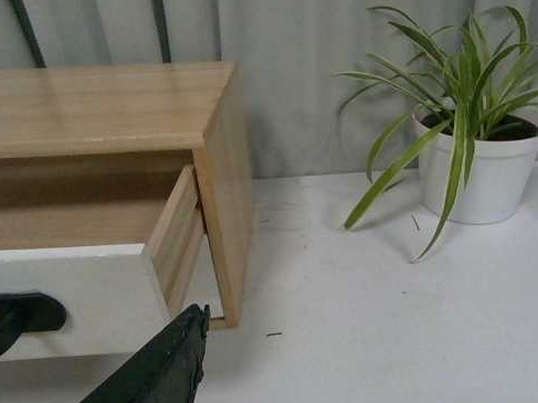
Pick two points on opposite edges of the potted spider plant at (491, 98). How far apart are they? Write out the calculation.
Physical size ≈ 28.7 cm
Edges: (491, 8), (492, 221)
Apparent size = √((492 - 491)² + (221 - 8)²) = 213 px
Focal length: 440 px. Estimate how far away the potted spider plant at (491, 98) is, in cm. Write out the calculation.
Depth = focal length × physical size / apparent size = 440 × 28.7 / 213 = 59.3 cm
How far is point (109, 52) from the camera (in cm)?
57.8
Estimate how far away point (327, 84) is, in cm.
64.3
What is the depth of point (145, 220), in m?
0.382
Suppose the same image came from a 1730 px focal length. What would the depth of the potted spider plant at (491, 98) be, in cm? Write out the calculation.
Depth = focal length × physical size / apparent size = 1730 × 28.7 / 213 = 233.1 cm
